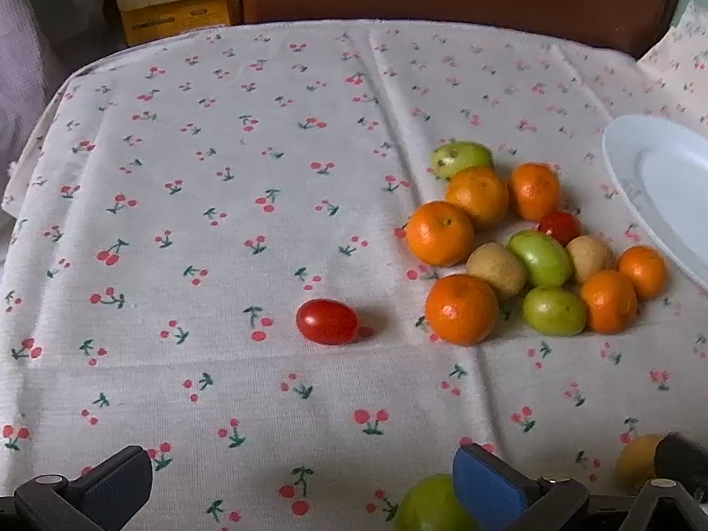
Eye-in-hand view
- If I want a cropped picture showing the red tomato at [323, 320] without the green fruit at [543, 255], should I cut from the left or right side?
- right
- Would the test x > width / 2 evaluate to true for the white plate at [701, 207]?
- yes
- Which side of the green fruit at [543, 255] is the midpoint between the red tomato at [323, 320] and the green fruit at [543, 255], left or right?
- left
